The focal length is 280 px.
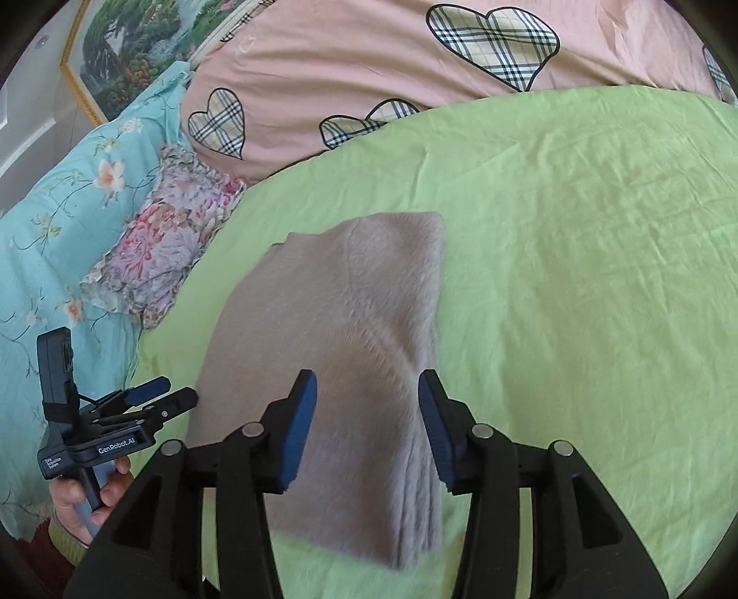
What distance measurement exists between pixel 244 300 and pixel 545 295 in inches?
10.67

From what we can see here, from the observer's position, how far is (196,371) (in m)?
0.335

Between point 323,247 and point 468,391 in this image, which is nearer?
point 468,391

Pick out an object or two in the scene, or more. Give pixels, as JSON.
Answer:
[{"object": "turquoise flowered quilt", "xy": [60, 217]}]

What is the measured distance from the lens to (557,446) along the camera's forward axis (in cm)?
6.4

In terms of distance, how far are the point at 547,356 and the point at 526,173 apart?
226mm

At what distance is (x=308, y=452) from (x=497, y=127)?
1.477 feet

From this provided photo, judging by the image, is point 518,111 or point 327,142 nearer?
point 518,111

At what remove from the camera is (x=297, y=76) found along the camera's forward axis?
37.9cm

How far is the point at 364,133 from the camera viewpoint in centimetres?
47.8

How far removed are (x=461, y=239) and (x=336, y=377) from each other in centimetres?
18.3

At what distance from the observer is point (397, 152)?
0.395 m

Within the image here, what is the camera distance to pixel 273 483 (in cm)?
6.2

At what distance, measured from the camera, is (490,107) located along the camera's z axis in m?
0.337

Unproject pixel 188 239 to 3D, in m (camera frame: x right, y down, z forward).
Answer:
(-0.420, -0.156, 0.564)

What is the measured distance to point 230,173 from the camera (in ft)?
2.007

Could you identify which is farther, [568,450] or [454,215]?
[454,215]

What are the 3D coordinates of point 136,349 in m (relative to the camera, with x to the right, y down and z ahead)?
(-0.507, 0.097, 0.471)
